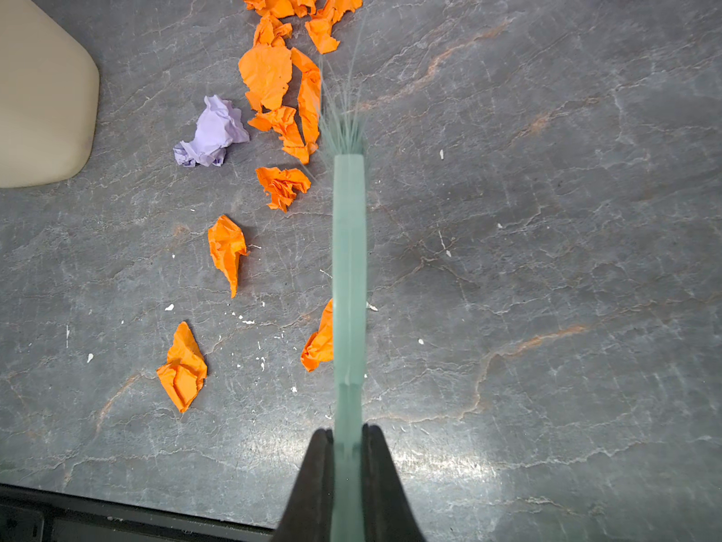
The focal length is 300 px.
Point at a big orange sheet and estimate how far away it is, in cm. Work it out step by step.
Position in the image: (182, 375)
Edges: (159, 378), (203, 357)
Span in pixels = √((203 - 159)² + (378 - 357)²) = 49 px
Real span ≈ 4.9 cm
Depth = focal length · real span / span in pixels = 300 · 4.9 / 49 = 30.0 cm
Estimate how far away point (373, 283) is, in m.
0.284
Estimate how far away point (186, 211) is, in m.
0.347
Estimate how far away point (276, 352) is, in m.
0.297
